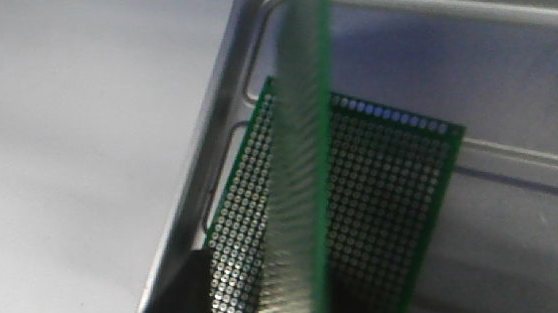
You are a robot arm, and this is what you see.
Q: You're looking through the wrist camera. How would you move to aim straight at the silver tray near (454, 45) in cm?
A: 5.9 cm right, 4.9 cm up
Q: the depth at the silver tray near (454, 45) in cm?
A: 14.4 cm
